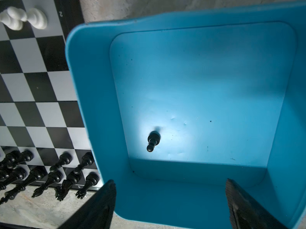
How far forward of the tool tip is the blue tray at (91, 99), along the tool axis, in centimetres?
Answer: 4.5cm
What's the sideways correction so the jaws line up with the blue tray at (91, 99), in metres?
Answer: 0.066m left
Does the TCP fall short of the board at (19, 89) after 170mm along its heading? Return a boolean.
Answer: false
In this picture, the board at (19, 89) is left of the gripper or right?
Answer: left
